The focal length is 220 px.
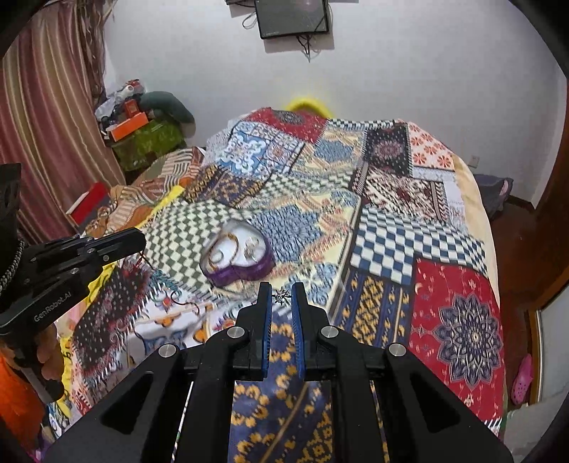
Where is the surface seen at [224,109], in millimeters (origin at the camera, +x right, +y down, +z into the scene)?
(-378, -907, 1365)

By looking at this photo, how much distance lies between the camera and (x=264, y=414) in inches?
5.45

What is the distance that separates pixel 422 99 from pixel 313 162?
1.038 metres

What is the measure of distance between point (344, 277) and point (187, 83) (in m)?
1.714

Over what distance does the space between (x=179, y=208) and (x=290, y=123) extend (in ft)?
1.455

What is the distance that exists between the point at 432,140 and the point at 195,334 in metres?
0.746

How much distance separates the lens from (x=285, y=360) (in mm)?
178

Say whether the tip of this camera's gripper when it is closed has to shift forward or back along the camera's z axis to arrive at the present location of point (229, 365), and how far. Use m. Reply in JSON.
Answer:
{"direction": "back", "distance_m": 0.065}

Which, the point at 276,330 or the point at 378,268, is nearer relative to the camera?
the point at 276,330

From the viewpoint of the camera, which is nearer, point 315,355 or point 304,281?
point 315,355

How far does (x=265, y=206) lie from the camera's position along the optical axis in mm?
419

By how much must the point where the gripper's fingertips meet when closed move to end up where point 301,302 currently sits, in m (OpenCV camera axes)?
(0.010, -0.006, -0.031)

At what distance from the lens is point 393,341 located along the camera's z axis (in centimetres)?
18.1

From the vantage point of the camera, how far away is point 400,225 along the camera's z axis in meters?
0.293

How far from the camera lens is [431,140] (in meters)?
0.498

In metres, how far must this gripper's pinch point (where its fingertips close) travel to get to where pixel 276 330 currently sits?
0.095

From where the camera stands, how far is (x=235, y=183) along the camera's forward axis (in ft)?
1.707

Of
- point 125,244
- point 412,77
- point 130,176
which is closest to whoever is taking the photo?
point 125,244

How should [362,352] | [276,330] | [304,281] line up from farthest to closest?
[304,281] > [276,330] > [362,352]

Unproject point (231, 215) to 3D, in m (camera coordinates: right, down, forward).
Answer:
(-0.084, -0.036, 0.396)

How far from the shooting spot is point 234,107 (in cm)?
133.8

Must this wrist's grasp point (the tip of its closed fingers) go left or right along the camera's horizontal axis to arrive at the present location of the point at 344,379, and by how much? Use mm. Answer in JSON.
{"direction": "right", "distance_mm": 19}

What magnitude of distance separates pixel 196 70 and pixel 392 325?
68.31 inches

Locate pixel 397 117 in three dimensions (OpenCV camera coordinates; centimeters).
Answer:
(73.6, -72.4, 106.1)

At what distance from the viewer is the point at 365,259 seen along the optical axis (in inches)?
9.75

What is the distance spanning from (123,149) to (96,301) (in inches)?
57.19

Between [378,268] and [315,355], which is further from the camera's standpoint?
[378,268]
